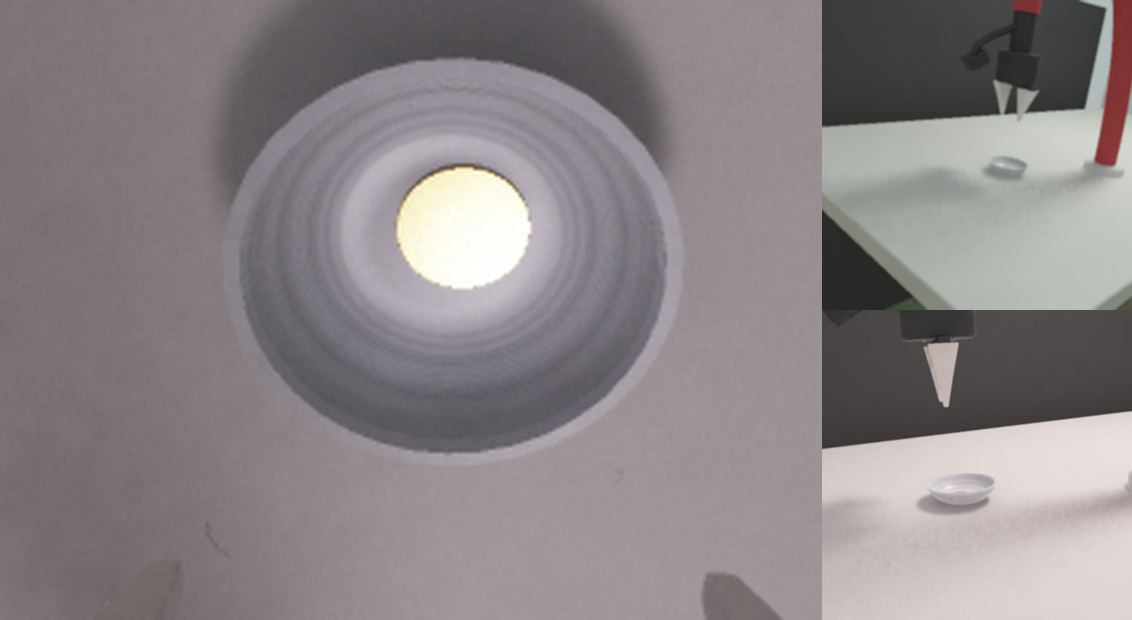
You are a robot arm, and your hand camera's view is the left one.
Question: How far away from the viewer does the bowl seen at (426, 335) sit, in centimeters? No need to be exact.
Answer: 24 cm

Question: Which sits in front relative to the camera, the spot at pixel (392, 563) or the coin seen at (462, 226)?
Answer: the coin seen at (462, 226)

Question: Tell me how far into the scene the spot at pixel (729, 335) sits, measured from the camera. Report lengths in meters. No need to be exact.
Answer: 0.24 m

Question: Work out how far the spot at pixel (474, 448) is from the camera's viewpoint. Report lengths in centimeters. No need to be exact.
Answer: 23 cm

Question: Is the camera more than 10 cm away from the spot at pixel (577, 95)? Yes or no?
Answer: yes

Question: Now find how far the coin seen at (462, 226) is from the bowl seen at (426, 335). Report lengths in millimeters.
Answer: 26 mm

